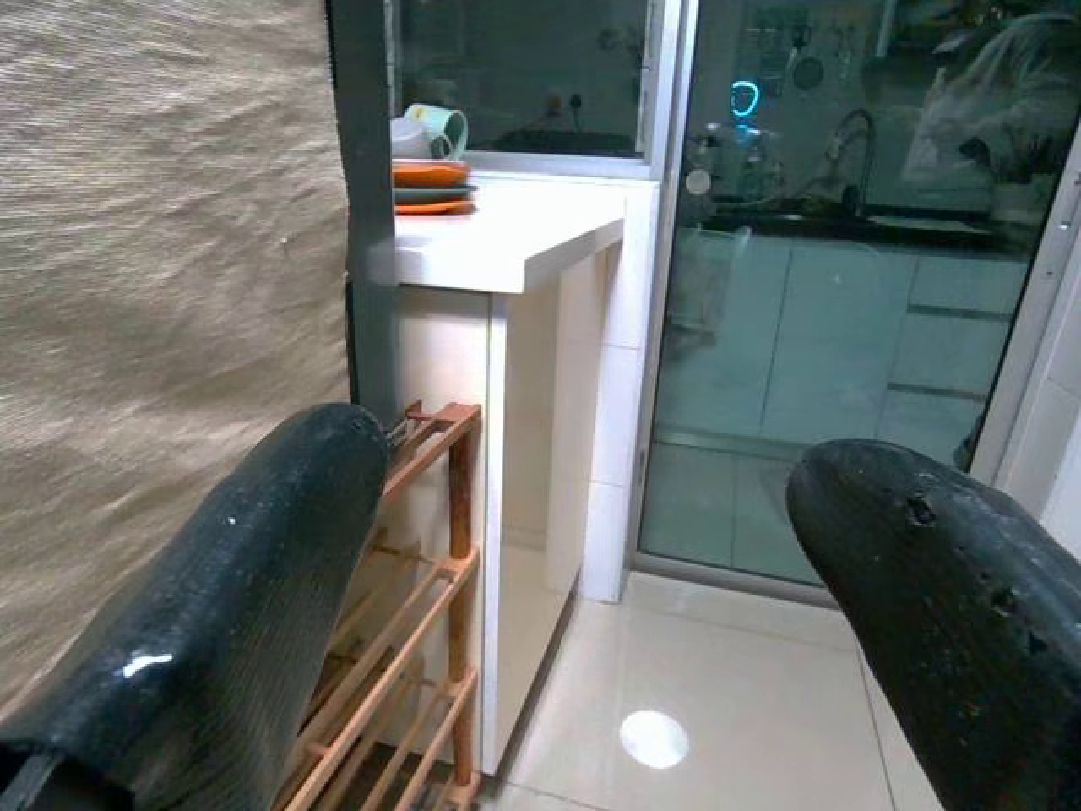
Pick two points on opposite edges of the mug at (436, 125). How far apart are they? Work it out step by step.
True span: about 5.7 cm
Opposite edges: (432, 147), (440, 106)
Span in the image = sqrt((440 - 432)^2 + (147 - 106)^2) = 42 px
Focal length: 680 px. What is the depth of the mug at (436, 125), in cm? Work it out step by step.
Depth = focal length * true span / span in the image = 680 * 5.7 / 42 = 92.3 cm
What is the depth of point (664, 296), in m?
1.150
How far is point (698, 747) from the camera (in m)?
1.015
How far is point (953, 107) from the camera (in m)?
1.026
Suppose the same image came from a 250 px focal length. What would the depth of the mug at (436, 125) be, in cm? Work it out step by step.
Depth = focal length * true span / span in the image = 250 * 5.7 / 42 = 33.9 cm
